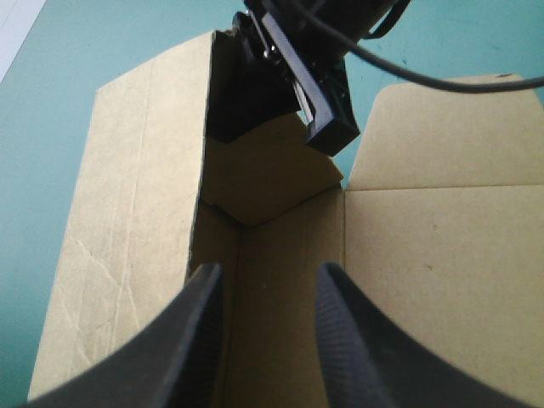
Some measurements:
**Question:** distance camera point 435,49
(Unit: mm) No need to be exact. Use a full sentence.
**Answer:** Measured from the camera, point 435,49 is 411 mm away.

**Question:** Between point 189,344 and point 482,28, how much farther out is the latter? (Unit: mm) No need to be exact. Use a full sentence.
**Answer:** Point 482,28 is farther from the camera than point 189,344 by 326 mm.

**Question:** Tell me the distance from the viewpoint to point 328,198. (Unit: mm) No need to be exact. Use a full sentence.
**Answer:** The camera is separated from point 328,198 by 376 mm.

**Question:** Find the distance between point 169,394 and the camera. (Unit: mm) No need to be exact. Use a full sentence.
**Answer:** Measured from the camera, point 169,394 is 61 mm away.

